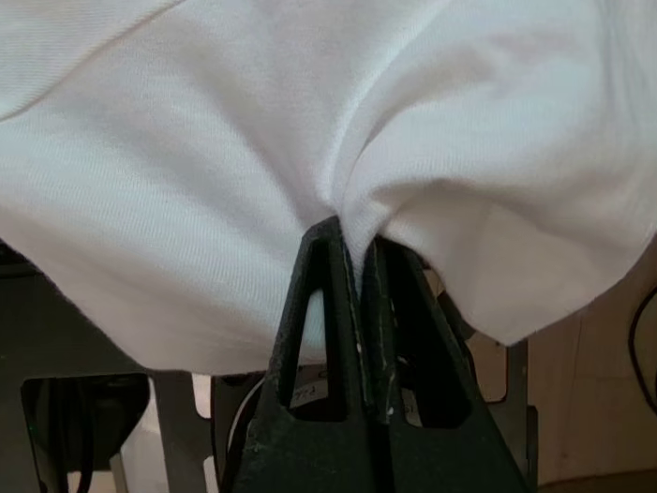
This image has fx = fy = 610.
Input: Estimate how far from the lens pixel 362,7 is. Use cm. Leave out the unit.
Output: 14.6
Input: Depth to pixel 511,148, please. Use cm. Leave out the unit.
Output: 12.6
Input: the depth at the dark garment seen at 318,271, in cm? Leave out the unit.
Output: Not in view
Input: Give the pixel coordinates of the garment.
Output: 260,107
